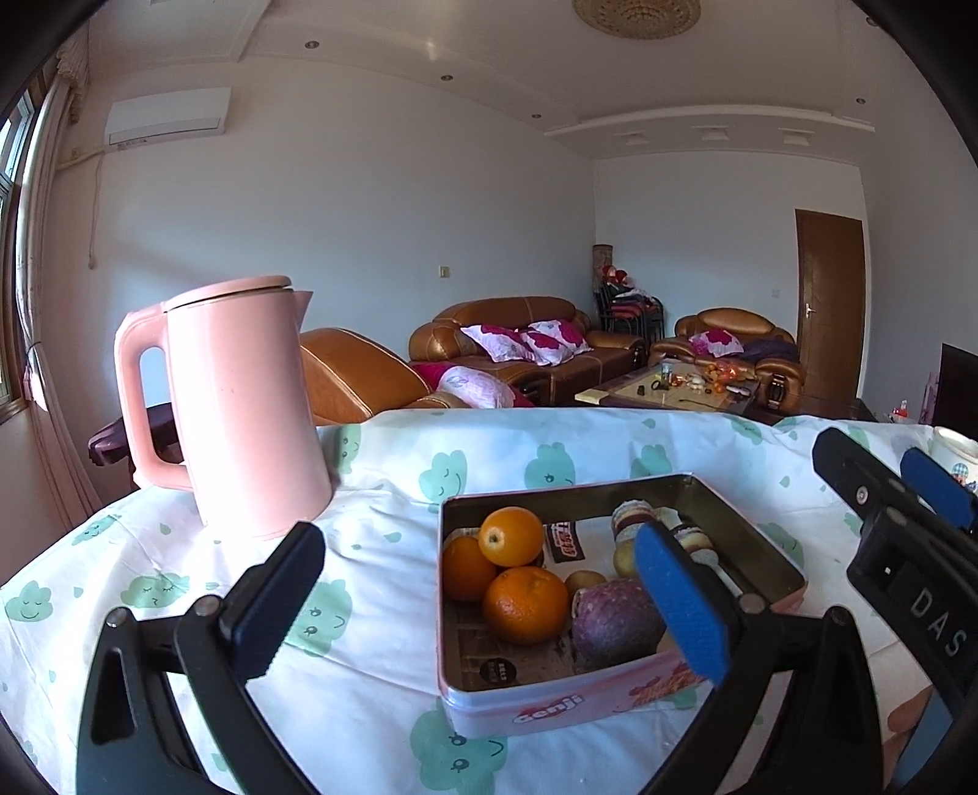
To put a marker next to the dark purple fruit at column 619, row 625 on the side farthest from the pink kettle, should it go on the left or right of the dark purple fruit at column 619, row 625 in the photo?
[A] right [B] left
A

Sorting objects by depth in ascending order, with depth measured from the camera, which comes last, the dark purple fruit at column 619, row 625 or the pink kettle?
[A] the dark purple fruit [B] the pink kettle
B

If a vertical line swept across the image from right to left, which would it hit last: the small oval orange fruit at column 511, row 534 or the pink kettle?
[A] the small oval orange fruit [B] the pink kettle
B

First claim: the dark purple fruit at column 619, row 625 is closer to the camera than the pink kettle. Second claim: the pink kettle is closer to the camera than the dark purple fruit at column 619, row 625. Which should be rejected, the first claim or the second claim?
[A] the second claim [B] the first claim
A

